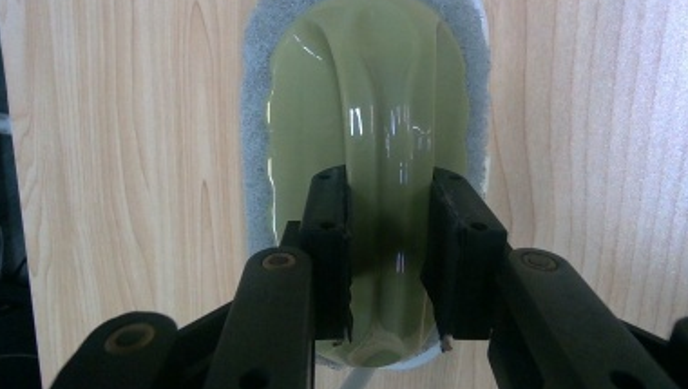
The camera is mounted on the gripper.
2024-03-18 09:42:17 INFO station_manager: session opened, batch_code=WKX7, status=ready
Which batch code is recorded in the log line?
The batch code is WKX7.

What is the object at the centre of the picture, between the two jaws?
It is a scrubber with a glossy handle.

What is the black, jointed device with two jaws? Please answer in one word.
Gripper

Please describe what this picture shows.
The picture shows a black two-fingered gripper positioned around the glossy olive-green handle of a scrubber with a grey pad, above a light wood-grain surface.

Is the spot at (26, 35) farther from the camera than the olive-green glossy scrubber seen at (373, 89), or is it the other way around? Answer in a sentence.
Ranking the spot at (26, 35) and the olive-green glossy scrubber seen at (373, 89) by depth, the farther comes out as the spot at (26, 35).

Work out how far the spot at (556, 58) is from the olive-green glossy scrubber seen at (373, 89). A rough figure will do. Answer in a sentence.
distance from the spot at (556, 58) to the olive-green glossy scrubber seen at (373, 89) is roughly 9 centimetres

